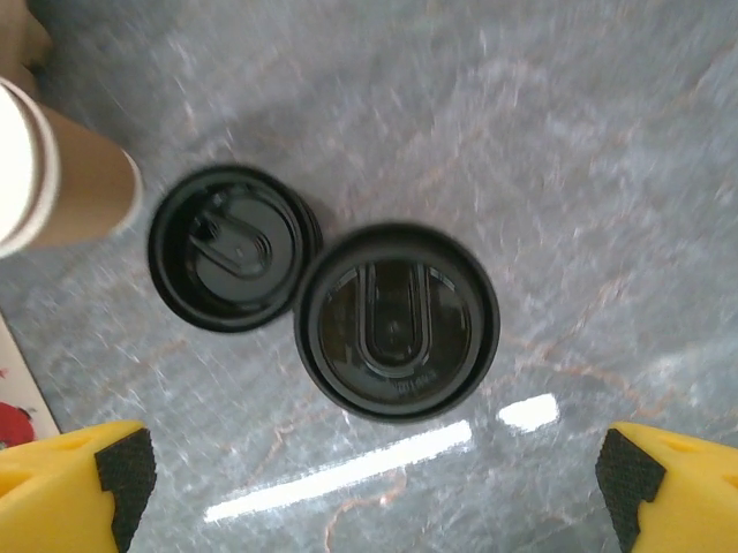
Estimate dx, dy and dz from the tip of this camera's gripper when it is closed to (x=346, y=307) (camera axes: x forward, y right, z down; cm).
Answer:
(9.3, -1.2, -2.1)

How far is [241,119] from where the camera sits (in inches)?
11.33

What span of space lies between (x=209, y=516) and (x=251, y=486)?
3.9 centimetres

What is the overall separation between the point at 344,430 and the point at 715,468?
0.247 m

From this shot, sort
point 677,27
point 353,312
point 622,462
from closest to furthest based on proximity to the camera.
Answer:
point 622,462, point 353,312, point 677,27

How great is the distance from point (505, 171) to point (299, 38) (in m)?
0.153

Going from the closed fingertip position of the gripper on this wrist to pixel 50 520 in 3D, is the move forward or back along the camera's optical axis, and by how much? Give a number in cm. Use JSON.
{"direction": "back", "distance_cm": 2.8}

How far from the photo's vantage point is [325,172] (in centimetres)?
28.5

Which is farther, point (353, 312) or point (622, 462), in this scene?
point (353, 312)

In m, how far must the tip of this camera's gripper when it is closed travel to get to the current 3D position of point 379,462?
0.220

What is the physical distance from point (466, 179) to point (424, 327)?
0.130 m

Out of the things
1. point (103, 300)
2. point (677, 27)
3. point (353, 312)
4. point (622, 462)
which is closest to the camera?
point (622, 462)

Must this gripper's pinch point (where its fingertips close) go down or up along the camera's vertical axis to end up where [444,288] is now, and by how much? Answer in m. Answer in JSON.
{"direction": "up", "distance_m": 0.029}

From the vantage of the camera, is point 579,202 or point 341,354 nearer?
point 341,354

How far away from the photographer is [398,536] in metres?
0.296

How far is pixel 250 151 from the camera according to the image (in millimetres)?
289

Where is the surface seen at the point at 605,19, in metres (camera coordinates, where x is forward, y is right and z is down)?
(0.265, 0.138, -0.151)

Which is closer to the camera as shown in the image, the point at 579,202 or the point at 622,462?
the point at 622,462

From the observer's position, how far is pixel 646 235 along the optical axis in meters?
0.271

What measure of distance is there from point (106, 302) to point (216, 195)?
0.129 m

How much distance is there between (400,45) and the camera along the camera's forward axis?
10.89 inches

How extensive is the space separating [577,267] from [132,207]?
0.930 feet

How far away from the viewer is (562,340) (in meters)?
0.279

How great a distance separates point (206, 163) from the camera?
292 mm

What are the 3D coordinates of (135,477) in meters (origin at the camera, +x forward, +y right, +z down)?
(0.087, -0.047, 0.040)

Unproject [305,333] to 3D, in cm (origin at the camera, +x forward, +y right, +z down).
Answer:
(19.8, -3.0, 2.7)

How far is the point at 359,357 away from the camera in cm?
18.7
